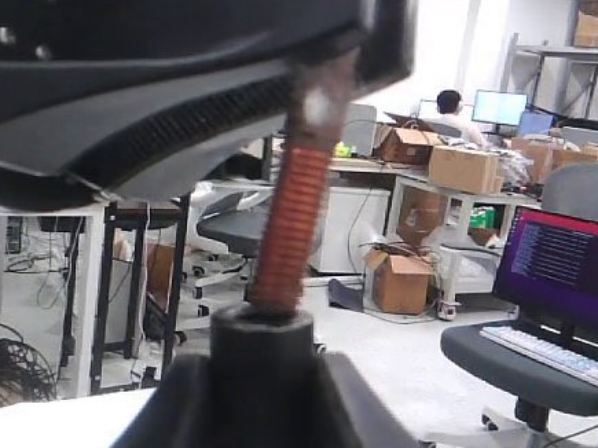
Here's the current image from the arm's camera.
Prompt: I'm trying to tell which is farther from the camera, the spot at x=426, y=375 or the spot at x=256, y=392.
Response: The spot at x=426, y=375

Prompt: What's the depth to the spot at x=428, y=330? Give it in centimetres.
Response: 329 centimetres

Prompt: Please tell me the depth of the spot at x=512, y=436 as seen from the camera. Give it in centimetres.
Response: 205 centimetres

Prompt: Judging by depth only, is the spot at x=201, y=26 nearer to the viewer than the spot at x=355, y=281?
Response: Yes

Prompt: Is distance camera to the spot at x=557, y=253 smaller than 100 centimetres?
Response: No

